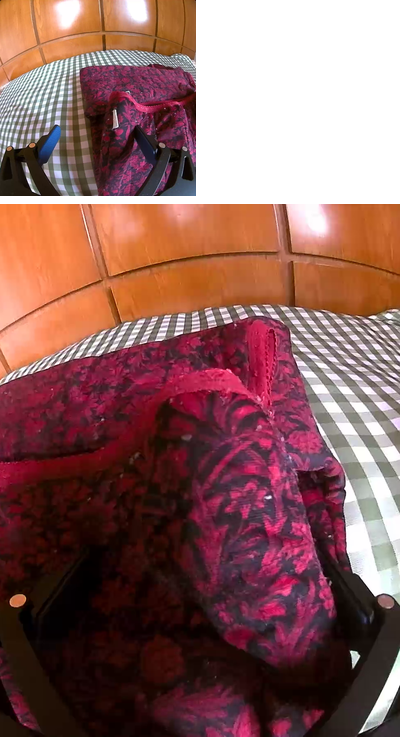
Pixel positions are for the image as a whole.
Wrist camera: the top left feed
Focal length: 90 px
Range to the checked bedspread at <37, 93> in centimetres?

31.5 cm

How do the surface at <59, 81> and the surface at <84, 124> compare, which is closer to the camera?

The surface at <84, 124>

Would the surface at <147, 139> be farther from the viewpoint than the surface at <105, 53>? Yes or no?

No

Tell me how far into the scene the surface at <52, 77> sits, measured from the camera. I need it in centimetres.

39.5 cm

